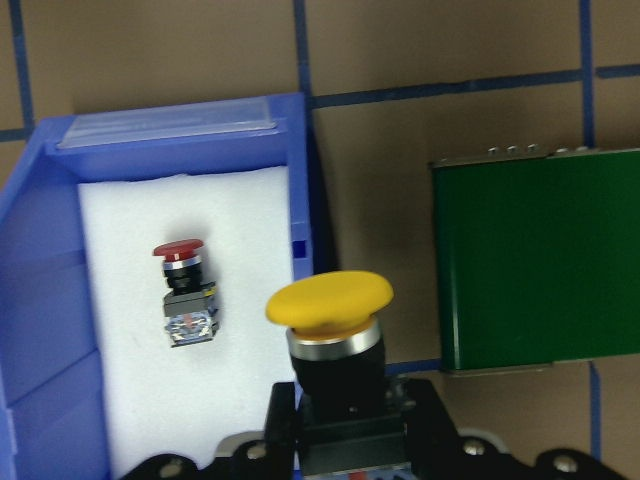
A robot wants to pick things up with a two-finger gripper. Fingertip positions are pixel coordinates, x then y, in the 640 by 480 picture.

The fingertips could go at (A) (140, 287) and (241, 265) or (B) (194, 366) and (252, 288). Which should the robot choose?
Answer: A

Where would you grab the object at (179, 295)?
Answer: [[157, 293], [231, 285]]

